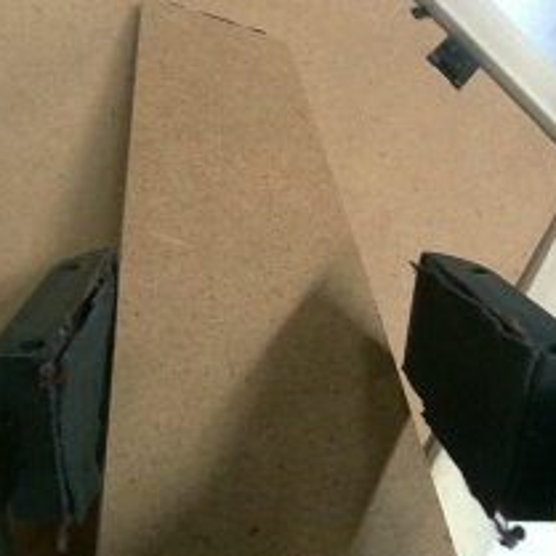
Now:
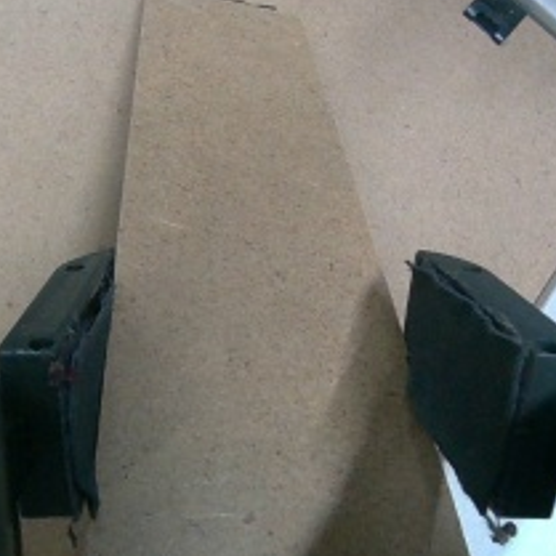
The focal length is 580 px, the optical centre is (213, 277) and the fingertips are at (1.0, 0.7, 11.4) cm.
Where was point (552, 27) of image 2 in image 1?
[500, 80]
